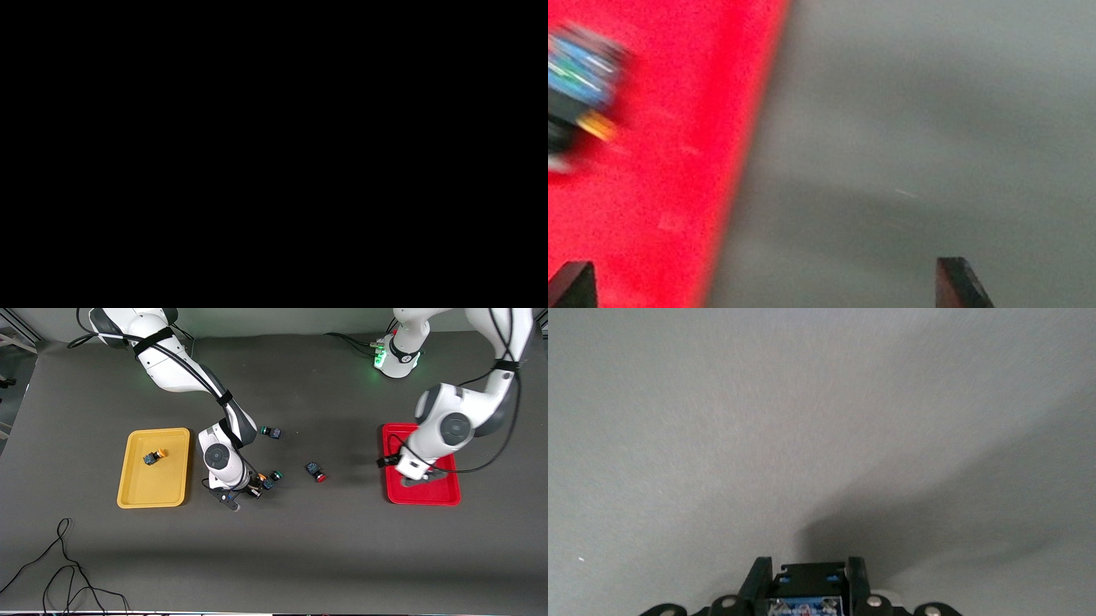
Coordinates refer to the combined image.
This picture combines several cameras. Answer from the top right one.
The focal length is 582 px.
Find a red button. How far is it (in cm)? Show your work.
Position in the image: (569, 94)
Edge pixels: (556, 173), (585, 29)
Size in pixels = √((585 - 556)² + (173 - 29)²) = 147 px
Real size ≈ 7.8 cm
Distance = focal length × real size / size in pixels = 582 × 7.8 / 147 = 30.9 cm
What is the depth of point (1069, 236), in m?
0.318
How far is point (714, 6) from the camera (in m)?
0.286
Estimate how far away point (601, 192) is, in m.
0.316
